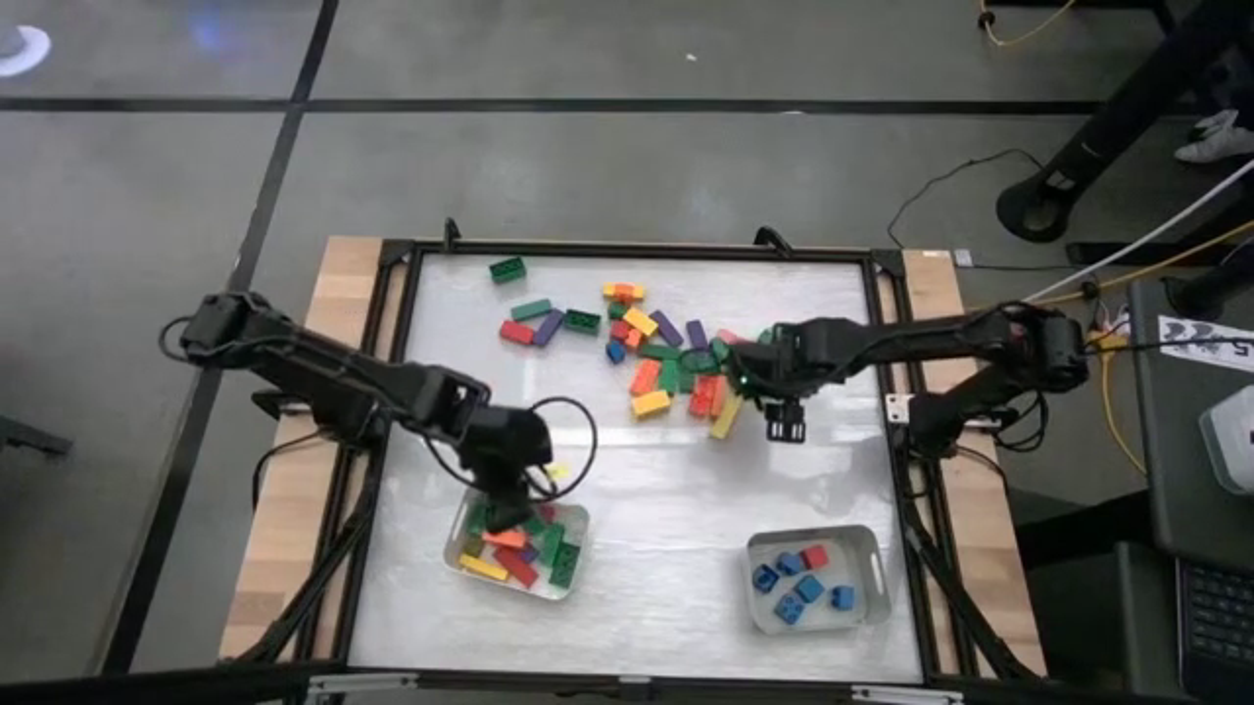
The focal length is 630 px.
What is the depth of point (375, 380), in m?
0.691
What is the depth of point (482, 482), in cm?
80.8
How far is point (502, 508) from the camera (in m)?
0.771
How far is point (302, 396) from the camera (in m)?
0.830
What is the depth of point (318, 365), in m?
0.673
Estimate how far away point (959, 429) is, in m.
0.890
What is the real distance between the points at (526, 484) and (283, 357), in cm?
33.3
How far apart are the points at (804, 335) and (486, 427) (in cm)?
40.1
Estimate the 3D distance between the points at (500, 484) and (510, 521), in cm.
6.3
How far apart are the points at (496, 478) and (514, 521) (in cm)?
6.7
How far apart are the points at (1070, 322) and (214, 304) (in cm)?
95.1
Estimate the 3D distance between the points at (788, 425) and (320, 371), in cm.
62.4
